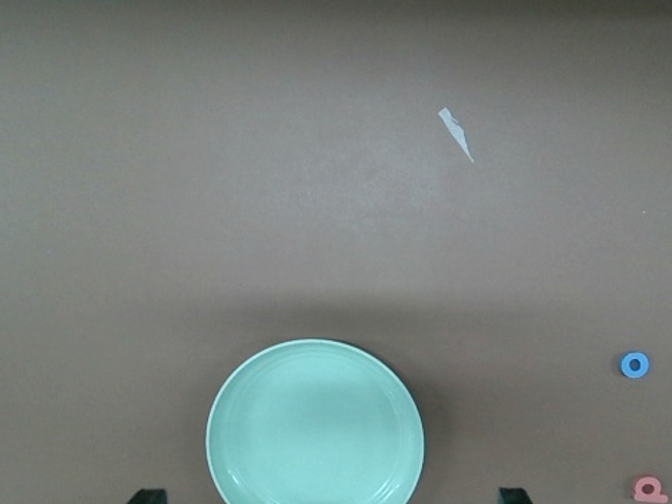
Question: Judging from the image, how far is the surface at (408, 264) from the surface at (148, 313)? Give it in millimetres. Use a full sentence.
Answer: The 3D distance between the surface at (408, 264) and the surface at (148, 313) comes to 246 mm.

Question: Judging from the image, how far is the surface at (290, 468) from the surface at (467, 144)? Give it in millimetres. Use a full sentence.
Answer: The 3D distance between the surface at (290, 468) and the surface at (467, 144) comes to 341 mm.

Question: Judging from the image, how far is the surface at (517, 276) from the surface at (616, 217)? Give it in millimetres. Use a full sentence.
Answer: The 3D distance between the surface at (517, 276) and the surface at (616, 217) comes to 103 mm.

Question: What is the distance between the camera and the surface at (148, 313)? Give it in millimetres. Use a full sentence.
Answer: Measured from the camera, the surface at (148, 313) is 527 mm away.

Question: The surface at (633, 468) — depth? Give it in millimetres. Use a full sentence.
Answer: The depth at the surface at (633, 468) is 495 mm.

